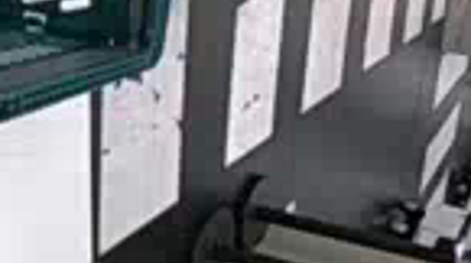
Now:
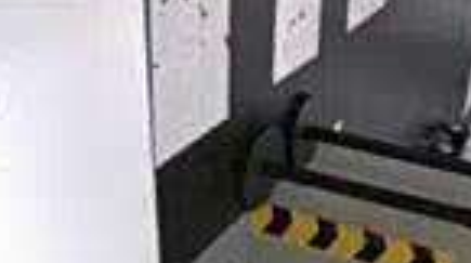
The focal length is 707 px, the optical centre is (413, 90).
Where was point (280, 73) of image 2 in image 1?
[233, 155]
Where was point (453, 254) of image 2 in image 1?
out of view
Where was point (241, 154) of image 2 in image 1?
[189, 237]
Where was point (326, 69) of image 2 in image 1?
[280, 150]
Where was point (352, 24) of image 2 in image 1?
[307, 105]
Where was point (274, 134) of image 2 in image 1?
[224, 216]
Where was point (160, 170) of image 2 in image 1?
[104, 258]
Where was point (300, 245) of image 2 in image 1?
out of view
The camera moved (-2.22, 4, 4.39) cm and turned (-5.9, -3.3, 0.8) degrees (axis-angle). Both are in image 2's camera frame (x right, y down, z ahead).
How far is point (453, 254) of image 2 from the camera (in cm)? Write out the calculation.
In image 1: out of view, so can't triangulate
Depth ≈ 260.9 cm
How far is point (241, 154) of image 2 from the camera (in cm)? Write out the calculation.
In image 1: (189, 237)
Lens distortion: small
Corrected for the turn = (189, 237) rotated by (5.9, 3.3, -0.8) degrees = (238, 163)
Shift in y = 163 - 154 = 9 px, too small to triangulate
Depth ≈ 253.6 cm
